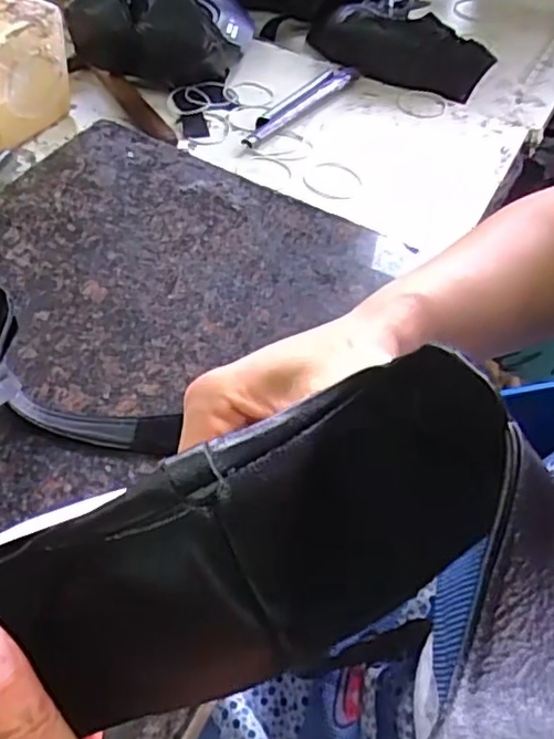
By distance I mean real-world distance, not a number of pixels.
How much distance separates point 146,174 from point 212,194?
0.066 m

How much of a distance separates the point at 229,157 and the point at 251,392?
17.35 inches

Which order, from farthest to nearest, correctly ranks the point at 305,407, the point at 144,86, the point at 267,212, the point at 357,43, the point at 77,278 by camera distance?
the point at 357,43 → the point at 144,86 → the point at 267,212 → the point at 77,278 → the point at 305,407

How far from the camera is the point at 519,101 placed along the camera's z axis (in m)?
0.809

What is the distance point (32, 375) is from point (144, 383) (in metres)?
0.074

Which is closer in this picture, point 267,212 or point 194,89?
point 267,212

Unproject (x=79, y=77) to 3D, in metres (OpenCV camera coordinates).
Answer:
(-0.220, -0.324, 0.723)

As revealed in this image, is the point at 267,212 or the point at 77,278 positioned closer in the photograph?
the point at 77,278

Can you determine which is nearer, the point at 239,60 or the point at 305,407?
the point at 305,407

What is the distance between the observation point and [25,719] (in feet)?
0.553

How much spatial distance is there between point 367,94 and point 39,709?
715mm

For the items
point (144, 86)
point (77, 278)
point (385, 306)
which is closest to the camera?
point (385, 306)

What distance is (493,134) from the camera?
2.383 ft

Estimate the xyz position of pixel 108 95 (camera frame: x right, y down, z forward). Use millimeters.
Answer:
(-176, -286, 682)

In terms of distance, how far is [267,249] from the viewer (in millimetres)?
543

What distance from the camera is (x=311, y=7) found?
0.850 m

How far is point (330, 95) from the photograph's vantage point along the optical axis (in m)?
0.728

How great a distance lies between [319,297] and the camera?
518 millimetres

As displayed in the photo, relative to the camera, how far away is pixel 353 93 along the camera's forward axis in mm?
743

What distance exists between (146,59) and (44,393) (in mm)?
400

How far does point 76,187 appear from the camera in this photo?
572mm

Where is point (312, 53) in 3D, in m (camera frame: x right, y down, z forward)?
(0.044, -0.390, 0.812)

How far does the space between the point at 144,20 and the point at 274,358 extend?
1.707 ft
